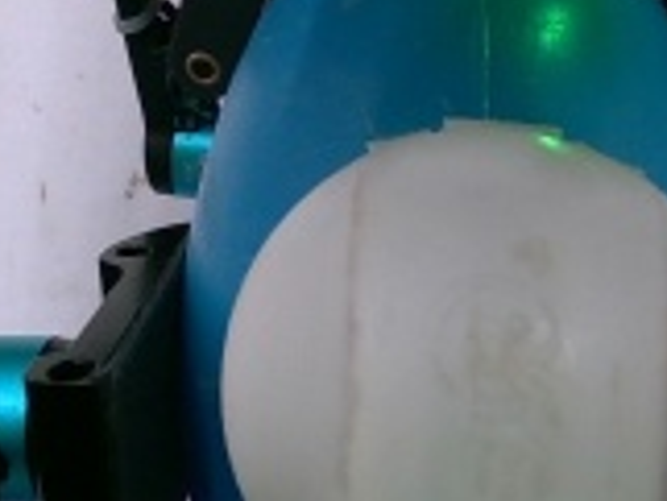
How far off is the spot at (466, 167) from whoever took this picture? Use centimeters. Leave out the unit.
6.6
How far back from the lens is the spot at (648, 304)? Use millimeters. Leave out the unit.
59
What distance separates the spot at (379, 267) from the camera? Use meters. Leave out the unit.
0.062
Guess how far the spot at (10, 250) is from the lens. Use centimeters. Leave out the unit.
30.4
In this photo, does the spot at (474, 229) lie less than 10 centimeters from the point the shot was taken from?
Yes
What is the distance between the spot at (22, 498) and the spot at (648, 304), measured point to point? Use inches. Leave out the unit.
2.2
